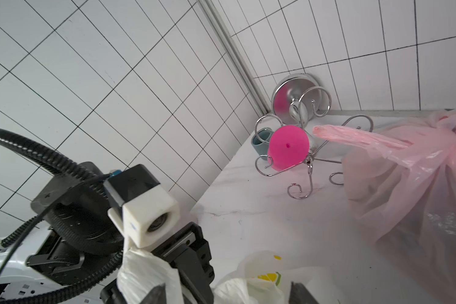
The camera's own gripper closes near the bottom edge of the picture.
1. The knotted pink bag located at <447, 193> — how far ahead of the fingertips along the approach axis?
0.116 m
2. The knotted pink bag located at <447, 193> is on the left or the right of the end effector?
right
